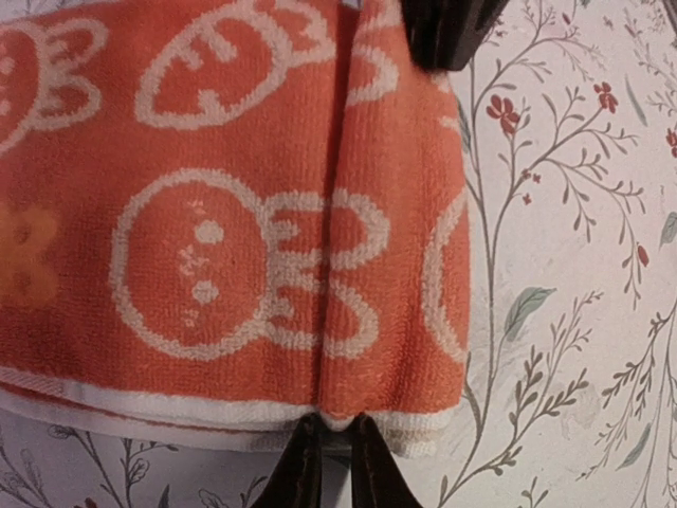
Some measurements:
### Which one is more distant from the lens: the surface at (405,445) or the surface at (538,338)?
surface at (538,338)

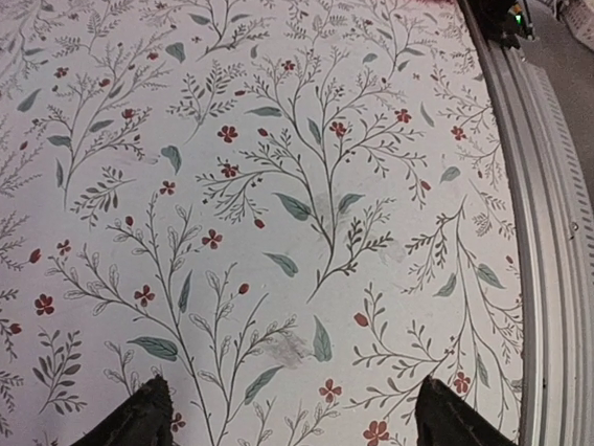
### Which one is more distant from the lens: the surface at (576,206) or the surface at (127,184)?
surface at (576,206)

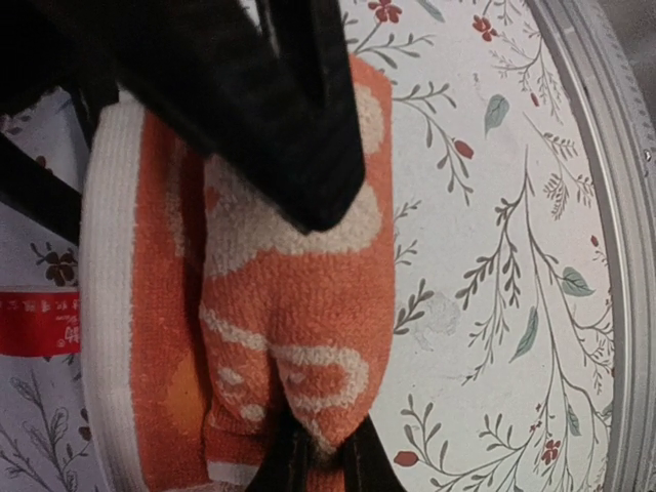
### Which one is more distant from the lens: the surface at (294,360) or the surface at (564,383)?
surface at (564,383)

